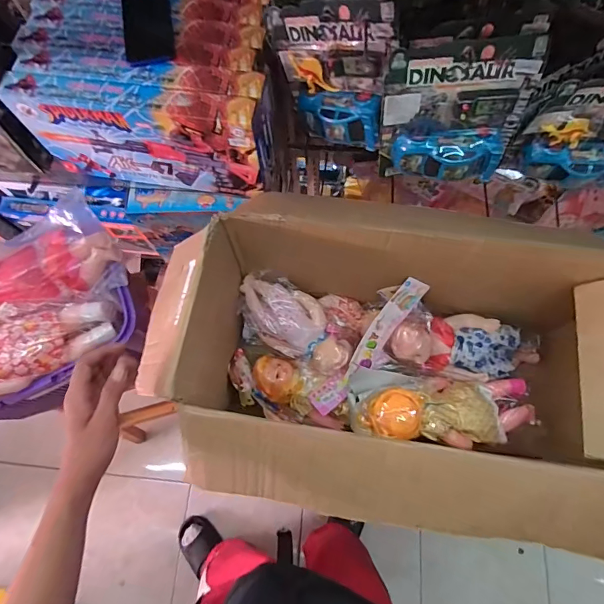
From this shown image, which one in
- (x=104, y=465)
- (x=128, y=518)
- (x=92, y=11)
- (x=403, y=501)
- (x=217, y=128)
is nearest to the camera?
(x=104, y=465)

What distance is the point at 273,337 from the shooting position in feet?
2.54

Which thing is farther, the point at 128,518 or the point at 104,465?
the point at 128,518

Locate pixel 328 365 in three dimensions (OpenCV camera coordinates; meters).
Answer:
(0.049, 0.121, 0.769)

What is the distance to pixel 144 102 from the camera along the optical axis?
605 millimetres

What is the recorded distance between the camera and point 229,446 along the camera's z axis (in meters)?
0.52

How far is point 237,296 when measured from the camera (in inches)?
29.21

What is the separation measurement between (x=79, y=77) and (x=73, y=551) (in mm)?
650

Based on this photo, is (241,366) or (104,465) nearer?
(104,465)

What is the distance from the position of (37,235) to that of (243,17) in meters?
0.51

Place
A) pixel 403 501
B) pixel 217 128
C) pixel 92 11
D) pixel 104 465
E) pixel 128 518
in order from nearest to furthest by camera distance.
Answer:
pixel 104 465 < pixel 403 501 < pixel 217 128 < pixel 92 11 < pixel 128 518

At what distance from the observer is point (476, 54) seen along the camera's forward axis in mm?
508

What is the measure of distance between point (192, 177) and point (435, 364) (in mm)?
580

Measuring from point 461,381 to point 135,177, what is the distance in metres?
0.75

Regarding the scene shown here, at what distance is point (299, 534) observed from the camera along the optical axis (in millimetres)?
1328

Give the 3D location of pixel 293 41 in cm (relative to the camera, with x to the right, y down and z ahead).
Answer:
(-1.2, -38.3, 59.1)

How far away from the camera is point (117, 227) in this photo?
0.95 meters

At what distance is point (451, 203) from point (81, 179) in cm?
84.7

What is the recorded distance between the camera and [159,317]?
610mm

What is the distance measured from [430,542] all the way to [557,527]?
954 millimetres

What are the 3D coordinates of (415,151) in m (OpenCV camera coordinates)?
(0.173, -0.229, 0.615)

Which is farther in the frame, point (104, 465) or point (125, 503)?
point (125, 503)

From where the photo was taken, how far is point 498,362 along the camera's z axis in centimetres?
78.9
